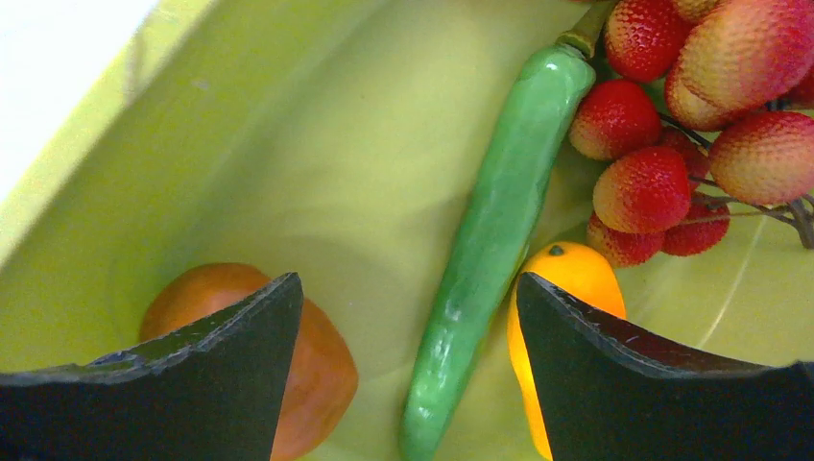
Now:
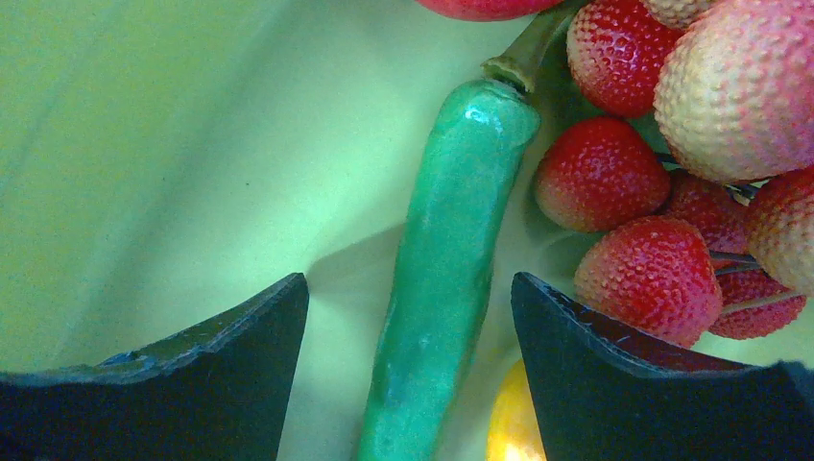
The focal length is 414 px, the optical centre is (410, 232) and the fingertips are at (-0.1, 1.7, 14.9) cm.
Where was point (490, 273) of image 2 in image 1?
[546, 182]
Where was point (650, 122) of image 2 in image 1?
[655, 86]
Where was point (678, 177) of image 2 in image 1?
[666, 130]
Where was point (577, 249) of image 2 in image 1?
[595, 172]
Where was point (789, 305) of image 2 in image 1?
[719, 226]
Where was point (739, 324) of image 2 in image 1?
[682, 242]
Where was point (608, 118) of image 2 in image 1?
[628, 81]
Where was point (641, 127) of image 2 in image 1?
[649, 89]
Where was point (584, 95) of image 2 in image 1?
[612, 65]
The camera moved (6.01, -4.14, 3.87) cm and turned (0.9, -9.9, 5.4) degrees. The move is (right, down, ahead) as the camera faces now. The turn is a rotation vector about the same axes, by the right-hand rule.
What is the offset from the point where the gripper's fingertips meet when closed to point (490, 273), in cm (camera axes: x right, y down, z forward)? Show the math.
Match in image 1: (546, 182)
Lens distortion: small
Without the rotation = (546, 182) rotated by (-0.9, 9.9, -5.4) degrees = (625, 168)
Shift in x = 625 - 490 = 135 px
Pixels from centre = 625 - 410 = 215 px
Depth = (focal length * move right - pixels from centre * move ahead) / shift = (414 * 6.01 - 215 * 3.87) / 135 = (2488.14 - 832.05) / 135 = 1656.09 / 135 = 12.3 cm
Right of the camera = (x - centre x) * depth / focal length = (490 - 410) * 12.3 / 414 = 2.4 cm
Down from the camera = (y - centre y) * depth / focal length = (273 - 232) * 12.3 / 414 = 1.2 cm
From the fingertips = (right, down, depth) - fingertips = (2.4, 1.2, 12.3) - (-0.1, 1.7, 14.9) = (2.5, -0.5, -2.6) cm
Would the fingertips close on that exact spot? no
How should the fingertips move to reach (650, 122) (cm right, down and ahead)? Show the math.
Match in image 1: (655, 86)
Lens distortion: small
Without the rotation = (655, 86) rotated by (-0.9, 9.9, -5.4) degrees = (744, 46)
Shift in x = 744 - 650 = 94 px
Pixels from centre = 744 - 410 = 334 px
Depth = (focal length * move right - pixels from centre * move ahead) / shift = (414 * 6.01 - 334 * 3.87) / 94 = (2488.14 - 1292.58) / 94 = 1195.56 / 94 = 12.7 cm
Right of the camera = (x - centre x) * depth / focal length = (650 - 410) * 12.7 / 414 = 7.4 cm
Down from the camera = (y - centre y) * depth / focal length = (122 - 232) * 12.7 / 414 = -3.4 cm
From the fingertips = (right, down, depth) - fingertips = (7.4, -3.4, 12.7) - (-0.1, 1.7, 14.9) = (7.5, -5.1, -2.2) cm
Would the fingertips close on that exact spot? no
